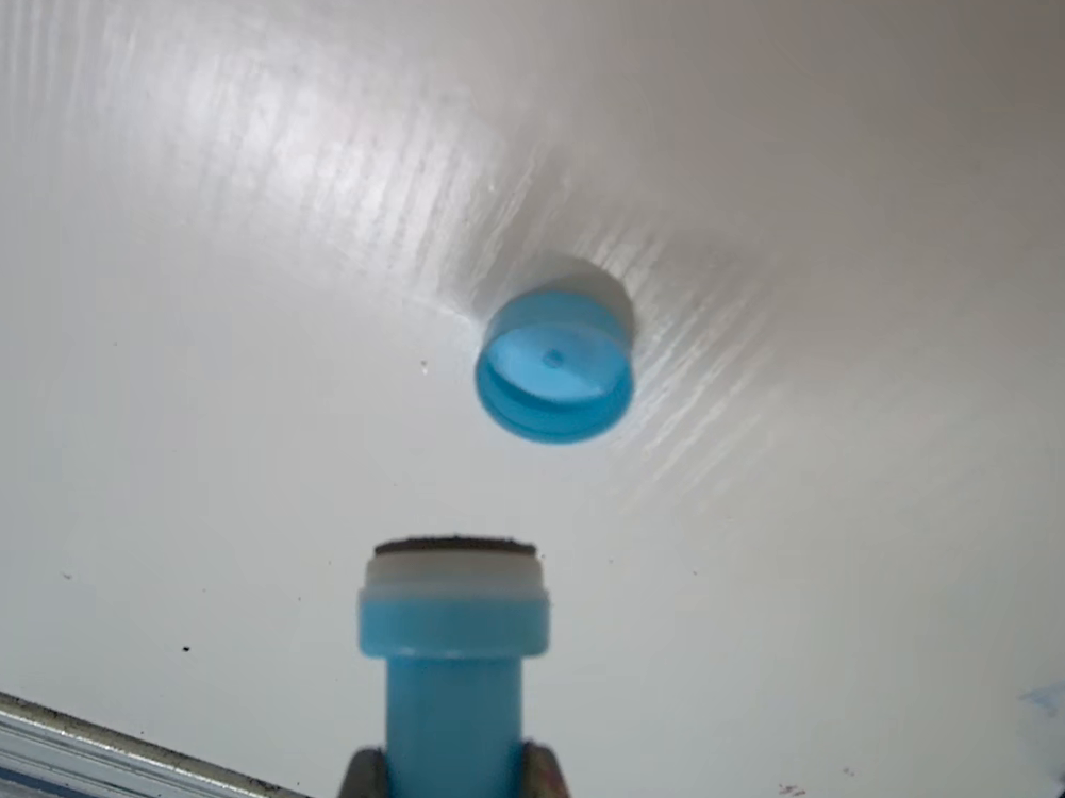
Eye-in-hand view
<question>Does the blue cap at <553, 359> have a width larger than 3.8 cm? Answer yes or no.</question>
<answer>No</answer>
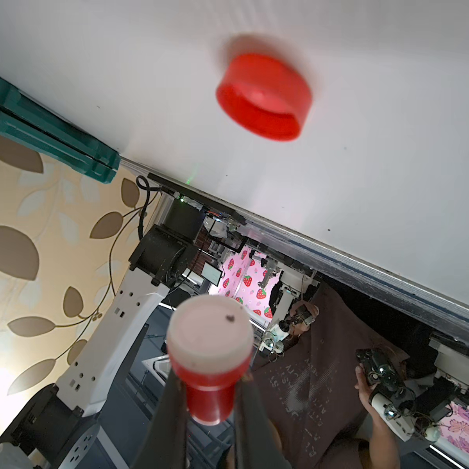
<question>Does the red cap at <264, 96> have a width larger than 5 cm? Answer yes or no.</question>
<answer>No</answer>
